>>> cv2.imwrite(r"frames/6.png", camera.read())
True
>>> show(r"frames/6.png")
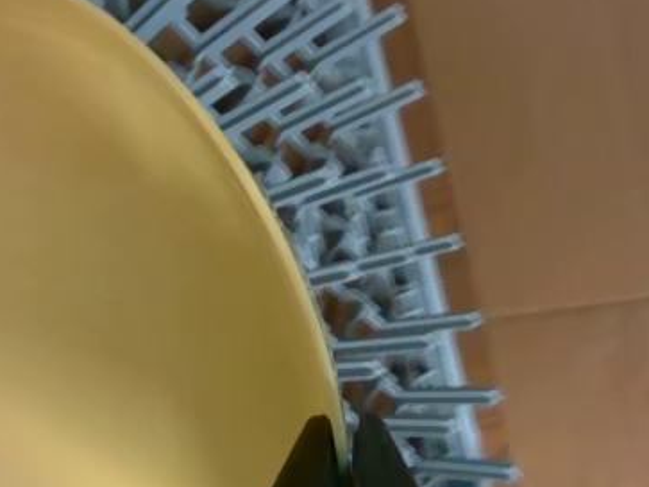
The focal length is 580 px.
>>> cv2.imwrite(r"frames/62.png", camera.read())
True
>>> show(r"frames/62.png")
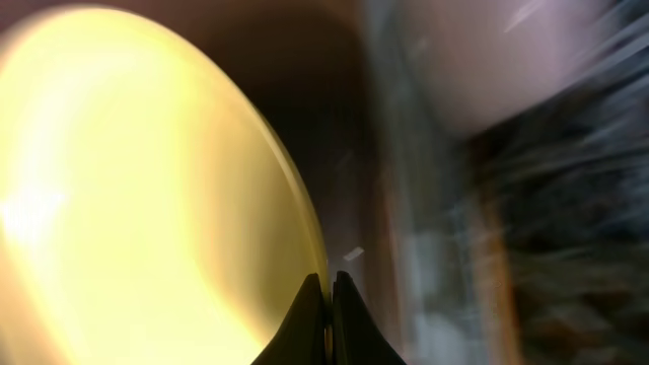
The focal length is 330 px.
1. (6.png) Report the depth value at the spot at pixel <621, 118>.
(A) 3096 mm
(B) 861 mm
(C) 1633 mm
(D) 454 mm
(D)
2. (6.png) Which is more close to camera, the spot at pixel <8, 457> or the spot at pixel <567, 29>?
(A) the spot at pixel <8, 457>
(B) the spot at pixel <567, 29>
(A)
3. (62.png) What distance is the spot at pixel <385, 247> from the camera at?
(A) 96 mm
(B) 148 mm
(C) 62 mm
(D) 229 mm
(D)
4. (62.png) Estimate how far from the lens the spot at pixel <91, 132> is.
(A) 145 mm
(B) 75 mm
(A)
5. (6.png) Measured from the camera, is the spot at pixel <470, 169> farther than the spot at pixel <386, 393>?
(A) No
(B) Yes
(B)
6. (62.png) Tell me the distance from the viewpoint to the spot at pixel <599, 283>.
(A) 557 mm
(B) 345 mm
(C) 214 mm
(C)
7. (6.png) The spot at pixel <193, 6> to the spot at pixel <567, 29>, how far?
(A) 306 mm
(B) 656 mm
(A)
